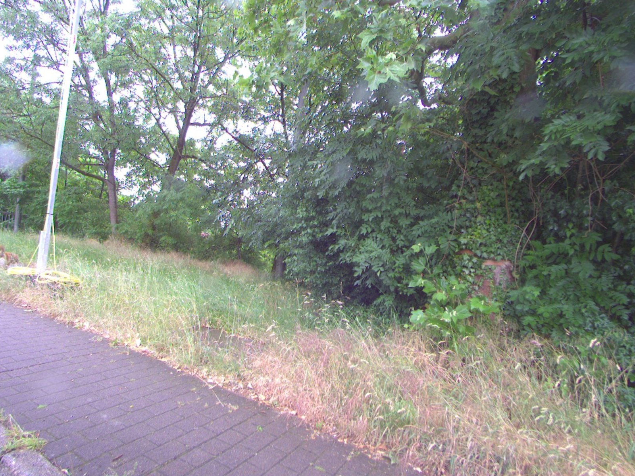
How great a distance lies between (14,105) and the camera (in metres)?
11.2

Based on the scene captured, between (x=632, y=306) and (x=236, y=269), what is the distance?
12.1 meters

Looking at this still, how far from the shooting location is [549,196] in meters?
3.80

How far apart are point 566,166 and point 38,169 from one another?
57.0 ft

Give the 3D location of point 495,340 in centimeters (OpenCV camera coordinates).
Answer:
(173, 97, 390)

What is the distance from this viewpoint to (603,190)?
400 cm

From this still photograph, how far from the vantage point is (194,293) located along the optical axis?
6.42 m

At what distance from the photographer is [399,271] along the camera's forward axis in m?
4.34

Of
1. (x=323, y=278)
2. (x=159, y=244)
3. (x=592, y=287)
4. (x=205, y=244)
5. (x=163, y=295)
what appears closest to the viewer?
(x=592, y=287)

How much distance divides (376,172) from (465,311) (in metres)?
1.73

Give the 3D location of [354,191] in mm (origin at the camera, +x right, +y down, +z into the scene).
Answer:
(491, -608, 5384)

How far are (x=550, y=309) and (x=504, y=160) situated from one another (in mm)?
1431

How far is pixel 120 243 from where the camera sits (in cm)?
1462

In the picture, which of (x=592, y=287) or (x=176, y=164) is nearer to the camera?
(x=592, y=287)

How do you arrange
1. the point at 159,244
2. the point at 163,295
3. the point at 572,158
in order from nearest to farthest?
the point at 572,158, the point at 163,295, the point at 159,244

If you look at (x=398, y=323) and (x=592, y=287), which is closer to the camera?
(x=592, y=287)

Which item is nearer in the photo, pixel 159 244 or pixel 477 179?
pixel 477 179

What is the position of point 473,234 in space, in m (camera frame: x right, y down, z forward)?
(1.68, -0.04, 4.35)

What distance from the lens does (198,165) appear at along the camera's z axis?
16.4 meters

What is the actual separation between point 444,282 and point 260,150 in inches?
110

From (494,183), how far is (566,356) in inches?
69.7

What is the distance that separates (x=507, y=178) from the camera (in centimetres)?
412

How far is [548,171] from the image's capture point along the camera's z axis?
3340 millimetres
